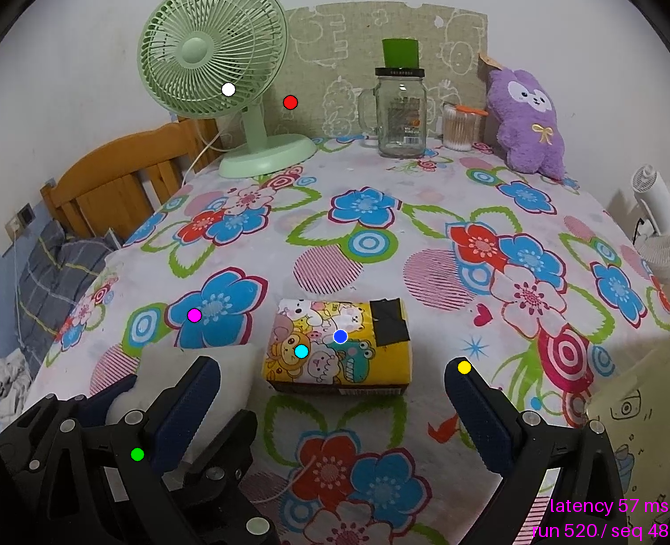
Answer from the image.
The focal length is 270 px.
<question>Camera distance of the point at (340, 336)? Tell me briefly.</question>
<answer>5.3 inches.</answer>
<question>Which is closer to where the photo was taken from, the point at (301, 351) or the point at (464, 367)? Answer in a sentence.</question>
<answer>Pretty sure it's the point at (464, 367).</answer>
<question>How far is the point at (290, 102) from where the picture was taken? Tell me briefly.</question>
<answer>17.9 inches.</answer>
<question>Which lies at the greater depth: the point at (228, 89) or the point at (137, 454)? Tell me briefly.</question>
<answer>Farther: the point at (228, 89)</answer>
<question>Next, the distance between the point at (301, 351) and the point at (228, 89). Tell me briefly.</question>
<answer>Straight line: 12.7 inches.</answer>
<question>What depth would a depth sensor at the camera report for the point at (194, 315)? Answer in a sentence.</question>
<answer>The depth is 7.3 inches.</answer>
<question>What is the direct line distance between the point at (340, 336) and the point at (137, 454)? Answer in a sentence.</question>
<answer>That's roughly 4.2 inches.</answer>
